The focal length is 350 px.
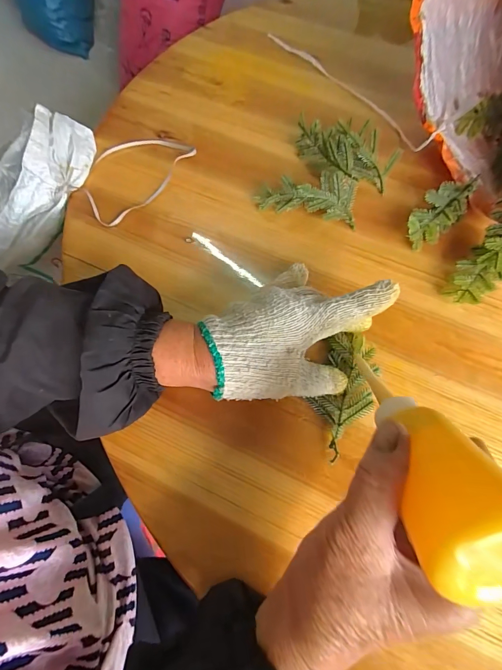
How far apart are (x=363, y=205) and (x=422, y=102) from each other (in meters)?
0.147

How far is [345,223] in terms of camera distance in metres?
0.412

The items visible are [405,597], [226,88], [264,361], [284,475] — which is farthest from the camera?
[226,88]

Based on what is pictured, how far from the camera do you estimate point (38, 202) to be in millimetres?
403

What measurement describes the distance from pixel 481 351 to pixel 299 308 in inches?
8.24

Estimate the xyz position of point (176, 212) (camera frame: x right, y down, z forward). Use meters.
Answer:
(-0.089, -0.146, 0.412)

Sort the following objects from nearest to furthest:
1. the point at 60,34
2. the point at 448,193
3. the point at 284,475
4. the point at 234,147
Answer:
1. the point at 284,475
2. the point at 448,193
3. the point at 234,147
4. the point at 60,34

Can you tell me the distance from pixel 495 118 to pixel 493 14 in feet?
0.407

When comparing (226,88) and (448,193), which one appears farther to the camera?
(226,88)

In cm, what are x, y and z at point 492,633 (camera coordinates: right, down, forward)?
(17.4, 21.5, 25.1)

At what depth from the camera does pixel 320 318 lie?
279mm

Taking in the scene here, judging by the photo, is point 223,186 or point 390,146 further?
point 390,146

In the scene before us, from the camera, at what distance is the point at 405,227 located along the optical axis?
41.3 cm

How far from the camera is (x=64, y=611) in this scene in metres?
0.273

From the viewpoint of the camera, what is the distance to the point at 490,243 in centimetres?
36.5

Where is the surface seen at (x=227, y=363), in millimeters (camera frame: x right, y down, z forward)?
(-18, 22, 260)

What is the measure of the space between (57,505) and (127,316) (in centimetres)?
20.5

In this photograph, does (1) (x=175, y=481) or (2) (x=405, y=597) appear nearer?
(2) (x=405, y=597)

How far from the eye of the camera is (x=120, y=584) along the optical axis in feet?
1.125

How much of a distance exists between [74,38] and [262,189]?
2.360 metres

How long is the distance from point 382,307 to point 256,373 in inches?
4.81

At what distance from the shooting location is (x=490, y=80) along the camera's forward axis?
482 mm

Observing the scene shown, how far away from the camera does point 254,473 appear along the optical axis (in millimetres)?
292
